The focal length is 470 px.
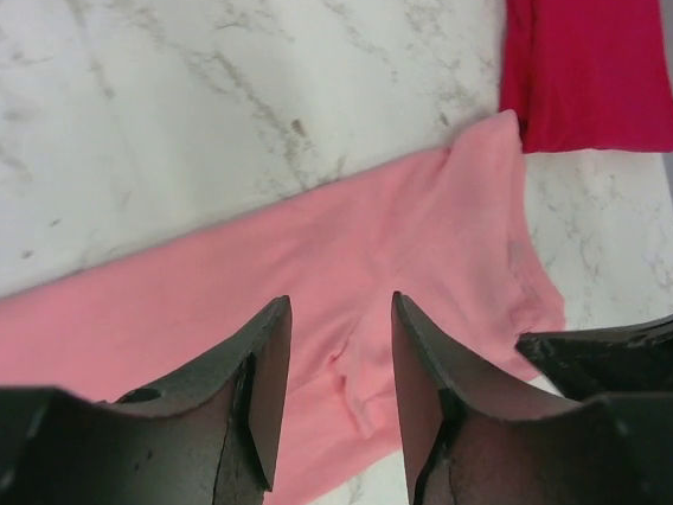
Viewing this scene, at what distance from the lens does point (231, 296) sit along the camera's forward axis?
0.305 m

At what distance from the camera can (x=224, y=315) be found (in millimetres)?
303

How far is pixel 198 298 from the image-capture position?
0.297 metres

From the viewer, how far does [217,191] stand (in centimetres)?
30.5

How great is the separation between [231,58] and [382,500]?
34.2 cm

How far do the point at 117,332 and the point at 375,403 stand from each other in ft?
0.622

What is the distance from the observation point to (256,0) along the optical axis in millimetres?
315

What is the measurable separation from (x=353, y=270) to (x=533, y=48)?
0.790ft

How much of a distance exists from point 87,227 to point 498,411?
0.274 m

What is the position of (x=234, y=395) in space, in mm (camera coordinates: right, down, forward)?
(-17, 23, 76)

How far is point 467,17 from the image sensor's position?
1.275ft

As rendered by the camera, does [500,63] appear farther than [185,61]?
Yes

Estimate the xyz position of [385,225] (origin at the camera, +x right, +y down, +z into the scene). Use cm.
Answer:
(3.8, -2.0, 35.7)

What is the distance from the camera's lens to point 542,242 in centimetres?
42.7

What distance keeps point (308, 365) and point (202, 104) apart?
191 millimetres

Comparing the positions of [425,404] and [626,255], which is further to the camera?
[626,255]

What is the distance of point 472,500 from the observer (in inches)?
2.45

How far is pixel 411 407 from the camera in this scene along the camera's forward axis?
10.2 centimetres

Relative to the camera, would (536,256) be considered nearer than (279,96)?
No

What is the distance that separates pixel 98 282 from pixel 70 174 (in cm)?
6.5

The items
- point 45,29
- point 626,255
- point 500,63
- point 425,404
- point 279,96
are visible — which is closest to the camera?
point 425,404

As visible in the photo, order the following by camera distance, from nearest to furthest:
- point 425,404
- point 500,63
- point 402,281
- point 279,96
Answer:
point 425,404 → point 279,96 → point 402,281 → point 500,63

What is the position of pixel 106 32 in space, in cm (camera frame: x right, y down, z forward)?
(-13.8, -13.2, 27.7)
